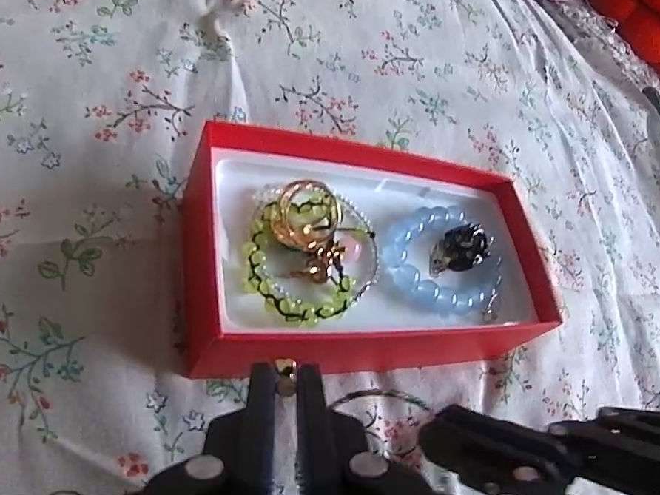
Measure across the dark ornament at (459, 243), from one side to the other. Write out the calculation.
Real span: about 2.3 cm
Edge pixels: (458, 226), (462, 271)
Span in the image = sqrt((462 - 458)^2 + (271 - 226)^2) = 45 px
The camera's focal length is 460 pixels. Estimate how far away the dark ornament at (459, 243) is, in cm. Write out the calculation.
Distance from the camera = focal length * real span / span in the image = 460 * 2.3 / 45 = 23.5 cm
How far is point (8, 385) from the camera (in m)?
0.155
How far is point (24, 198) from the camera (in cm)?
19.0
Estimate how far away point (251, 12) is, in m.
0.286
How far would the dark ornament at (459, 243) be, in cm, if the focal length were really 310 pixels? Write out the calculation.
Distance from the camera = focal length * real span / span in the image = 310 * 2.3 / 45 = 15.8 cm
